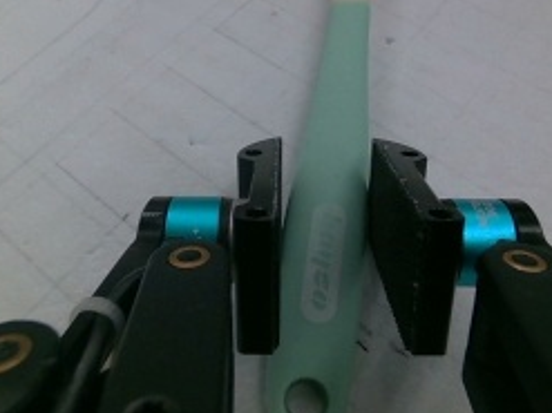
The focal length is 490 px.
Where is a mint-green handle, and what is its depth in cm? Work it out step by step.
Position in the image: (322, 233)
Edges: (289, 209), (364, 219)
Size in the image = √((364 - 289)² + (219 - 209)²) = 76 px
Physical size ≈ 1.4 cm
Distance = focal length × physical size / size in the image = 490 × 1.4 / 76 = 9.0 cm
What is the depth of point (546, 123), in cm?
12.9
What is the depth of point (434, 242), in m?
0.068
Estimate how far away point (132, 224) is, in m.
0.112
